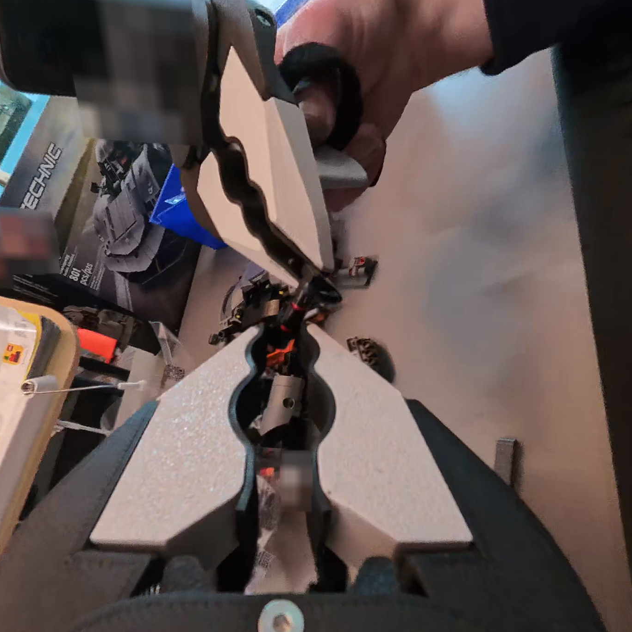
[request] Estimate depth: the spot at (441,234). Use centimetres. Tell me briefly.
[reply] Approximately 29.1 cm.
[request] Estimate the camera's range to the spot at (226,514). Use centimetres. Tell me briefly.
[reply] 6.3 cm.
[request] Is the distance from the camera to the spot at (496,64) smaller than the distance from the camera to the spot at (74,559)? Write 1 for yes and 0 for no.
[reply] 0
[request] Can you tell if the spot at (441,387) is more than 15 cm away from the camera? Write 1 for yes and 0 for no.
[reply] 1
[request] Where along the depth axis is the spot at (621,34), counting from the camera? Use centimetres. Answer in a sentence.
[reply] It's roughly 23.8 cm from the lens.
[request] Depth to the spot at (187,516), please. Use centimetres. Answer in a sentence.
[reply] It's about 6.0 cm away.
[request] Give an estimate of the distance between the spot at (441,234) and the spot at (74,559). Use centimetres. Tell me briefly.
[reply] roughly 28.7 cm
